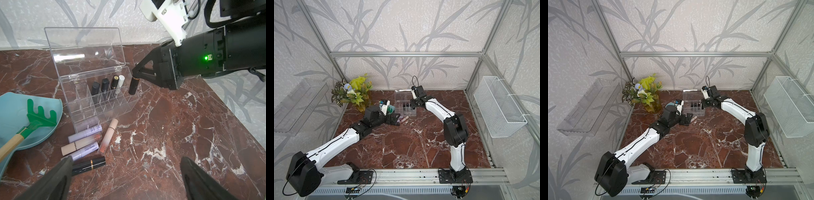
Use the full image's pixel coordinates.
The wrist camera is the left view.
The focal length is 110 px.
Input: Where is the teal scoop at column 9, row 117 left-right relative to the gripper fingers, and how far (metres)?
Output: About 0.268 m left, I think.
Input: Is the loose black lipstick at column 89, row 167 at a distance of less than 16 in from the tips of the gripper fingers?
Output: yep
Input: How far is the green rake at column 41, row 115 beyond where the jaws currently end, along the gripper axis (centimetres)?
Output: It's 15.8 cm.
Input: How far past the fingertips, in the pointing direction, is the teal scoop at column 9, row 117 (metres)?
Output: 0.151 m.
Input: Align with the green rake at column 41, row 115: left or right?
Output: My answer: left.
